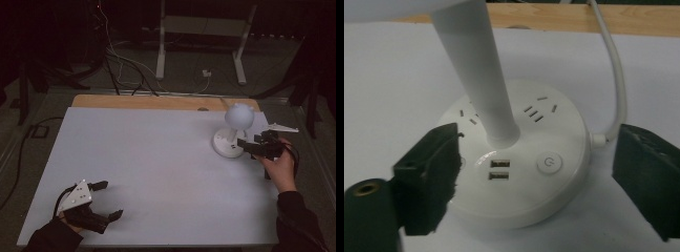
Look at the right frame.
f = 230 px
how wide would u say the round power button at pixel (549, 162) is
1.6 centimetres.
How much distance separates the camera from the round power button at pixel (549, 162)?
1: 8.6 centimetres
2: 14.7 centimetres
2
